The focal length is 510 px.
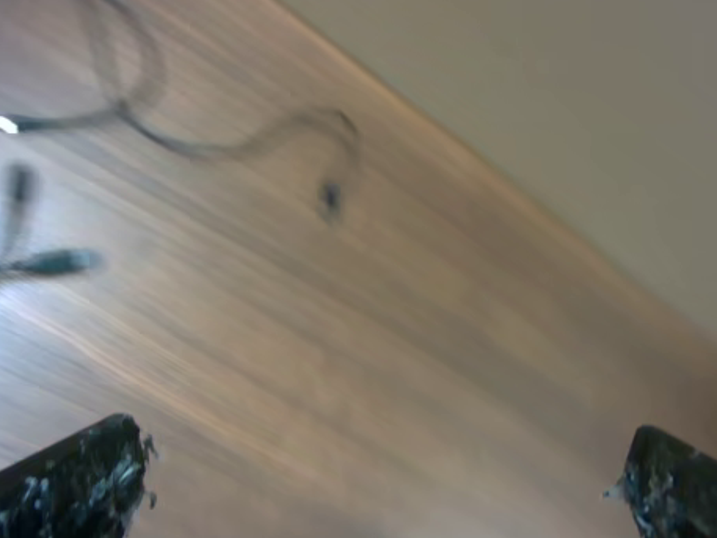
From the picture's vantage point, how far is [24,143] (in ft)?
1.295

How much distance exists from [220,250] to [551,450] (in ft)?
1.195

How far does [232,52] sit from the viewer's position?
48.8 cm

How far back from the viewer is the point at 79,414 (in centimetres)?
35.5

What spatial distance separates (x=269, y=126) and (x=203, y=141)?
0.064 metres

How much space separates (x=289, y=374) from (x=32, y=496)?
0.351 metres

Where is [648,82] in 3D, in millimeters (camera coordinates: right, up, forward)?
(241, 155, 404)

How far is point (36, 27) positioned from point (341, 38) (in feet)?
0.873

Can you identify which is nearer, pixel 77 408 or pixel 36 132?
pixel 77 408

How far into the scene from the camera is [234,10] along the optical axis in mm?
503

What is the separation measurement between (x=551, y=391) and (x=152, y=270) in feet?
1.284

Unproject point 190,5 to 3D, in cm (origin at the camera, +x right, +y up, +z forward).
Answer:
(-15.7, 24.9, 48.6)

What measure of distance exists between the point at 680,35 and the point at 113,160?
0.449 m

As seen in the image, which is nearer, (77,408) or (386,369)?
(77,408)

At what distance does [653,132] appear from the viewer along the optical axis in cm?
43.7

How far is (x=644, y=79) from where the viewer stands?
405mm

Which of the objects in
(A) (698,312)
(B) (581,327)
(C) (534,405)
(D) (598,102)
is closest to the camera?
(D) (598,102)

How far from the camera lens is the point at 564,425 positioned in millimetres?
501

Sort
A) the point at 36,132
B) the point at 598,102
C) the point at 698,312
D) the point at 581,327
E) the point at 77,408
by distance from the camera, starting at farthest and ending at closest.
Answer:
the point at 698,312, the point at 581,327, the point at 598,102, the point at 36,132, the point at 77,408

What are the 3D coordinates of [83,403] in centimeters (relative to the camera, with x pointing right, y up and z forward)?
(-18.7, -9.2, 35.8)

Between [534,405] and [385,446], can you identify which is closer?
[385,446]

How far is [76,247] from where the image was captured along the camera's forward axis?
385 mm

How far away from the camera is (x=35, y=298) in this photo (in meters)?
0.366
